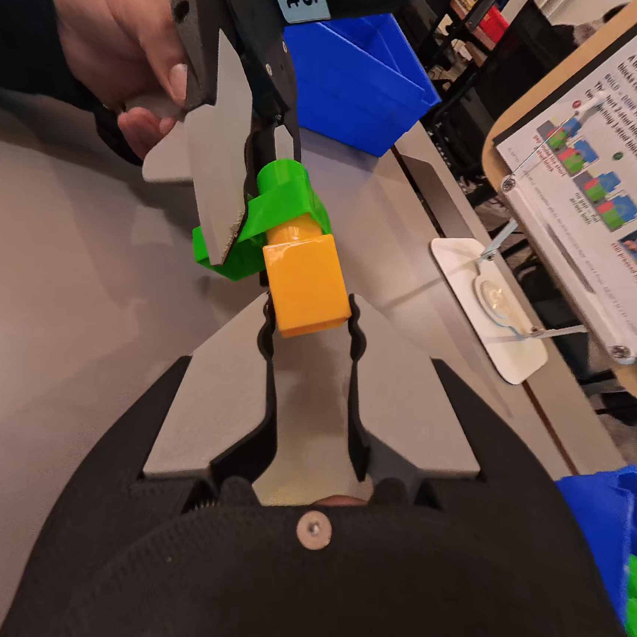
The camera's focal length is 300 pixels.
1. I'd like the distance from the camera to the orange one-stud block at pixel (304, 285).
Roughly 0.127 metres.
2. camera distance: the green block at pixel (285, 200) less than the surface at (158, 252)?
Yep
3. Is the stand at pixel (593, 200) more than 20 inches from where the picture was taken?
Nope
